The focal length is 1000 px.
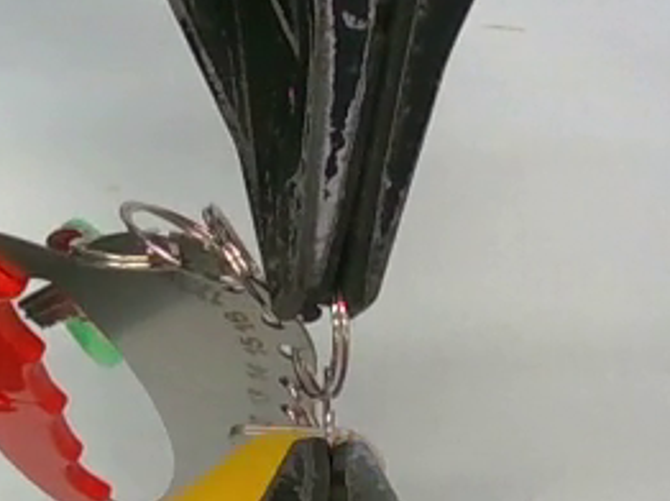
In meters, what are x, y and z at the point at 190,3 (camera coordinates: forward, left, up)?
(0.169, 0.024, 0.040)

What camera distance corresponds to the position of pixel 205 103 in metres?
0.461

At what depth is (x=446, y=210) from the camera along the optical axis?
18.63 inches

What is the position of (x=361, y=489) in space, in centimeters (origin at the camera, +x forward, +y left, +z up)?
(11.7, -0.3, -2.8)

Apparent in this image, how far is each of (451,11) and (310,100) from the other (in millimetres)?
24

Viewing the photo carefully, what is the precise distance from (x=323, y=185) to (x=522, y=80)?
0.406 metres

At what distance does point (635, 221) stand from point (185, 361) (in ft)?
1.211

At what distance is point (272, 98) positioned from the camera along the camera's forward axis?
0.157 meters

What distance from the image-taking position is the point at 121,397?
375 mm

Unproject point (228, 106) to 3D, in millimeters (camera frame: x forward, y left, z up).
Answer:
(167, 17, 23)

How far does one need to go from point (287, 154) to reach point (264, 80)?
1.2 centimetres

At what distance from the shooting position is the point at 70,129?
1.419 ft

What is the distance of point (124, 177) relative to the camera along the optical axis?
16.85 inches

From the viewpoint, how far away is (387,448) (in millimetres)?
399

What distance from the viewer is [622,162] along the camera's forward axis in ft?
1.729

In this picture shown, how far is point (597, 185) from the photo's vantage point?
513mm

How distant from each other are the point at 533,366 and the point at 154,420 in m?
0.171

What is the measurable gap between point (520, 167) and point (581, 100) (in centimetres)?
6.7
